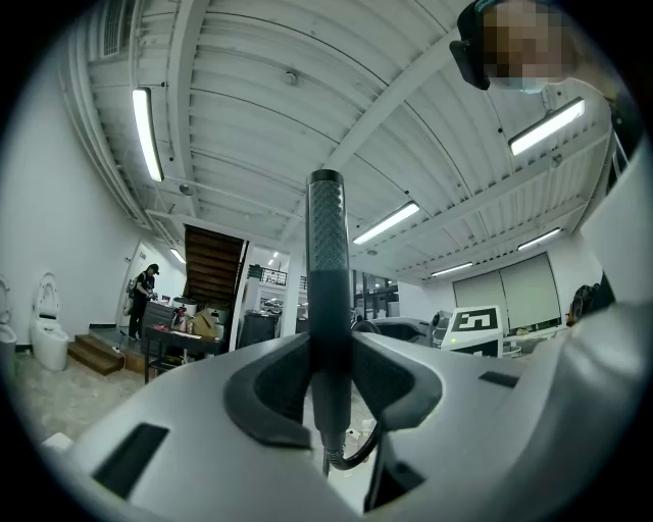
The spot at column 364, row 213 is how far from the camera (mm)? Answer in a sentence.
Looking through the camera, the spot at column 364, row 213 is about 2294 mm away.
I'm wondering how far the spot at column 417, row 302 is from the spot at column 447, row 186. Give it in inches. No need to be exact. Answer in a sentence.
The direct distance between the spot at column 447, row 186 and the spot at column 417, row 302 works out to 202 in.
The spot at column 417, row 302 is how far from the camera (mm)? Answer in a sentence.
Looking through the camera, the spot at column 417, row 302 is about 5495 mm away.
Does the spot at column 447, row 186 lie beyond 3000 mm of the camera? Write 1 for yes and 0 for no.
0
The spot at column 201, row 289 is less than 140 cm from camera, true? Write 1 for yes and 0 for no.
0
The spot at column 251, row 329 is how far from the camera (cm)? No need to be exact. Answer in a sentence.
The depth of the spot at column 251, row 329 is 236 cm.
